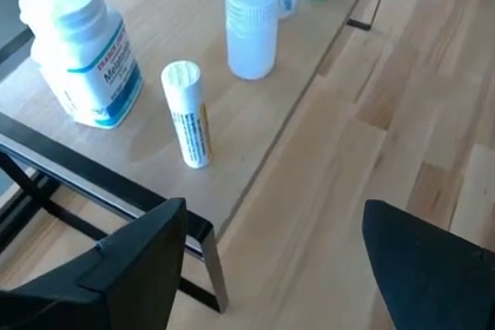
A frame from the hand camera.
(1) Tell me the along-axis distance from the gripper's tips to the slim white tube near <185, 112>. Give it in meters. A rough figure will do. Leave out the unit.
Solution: 0.08
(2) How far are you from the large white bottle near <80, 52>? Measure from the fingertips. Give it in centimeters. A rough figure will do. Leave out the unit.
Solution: 15
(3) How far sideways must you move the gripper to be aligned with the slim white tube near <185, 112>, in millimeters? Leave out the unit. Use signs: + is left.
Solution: +40
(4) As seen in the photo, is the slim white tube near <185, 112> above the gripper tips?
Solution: yes
